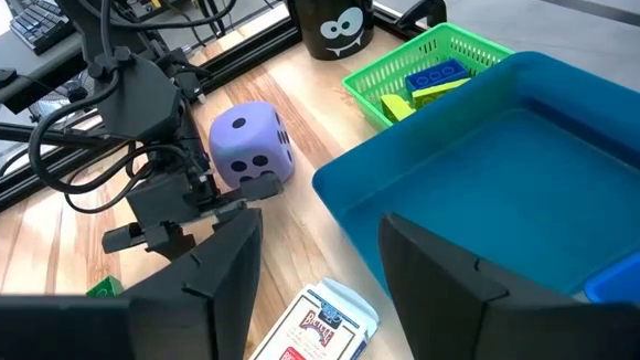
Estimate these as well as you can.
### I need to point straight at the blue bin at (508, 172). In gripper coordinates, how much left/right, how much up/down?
right by 0.201 meters, down by 0.073 meters

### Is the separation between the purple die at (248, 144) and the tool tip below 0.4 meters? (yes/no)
yes

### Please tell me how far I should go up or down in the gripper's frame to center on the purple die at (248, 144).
down by 0.059 meters

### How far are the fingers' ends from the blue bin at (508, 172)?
0.308 meters

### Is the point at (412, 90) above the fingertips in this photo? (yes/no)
yes

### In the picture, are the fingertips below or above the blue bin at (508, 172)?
below

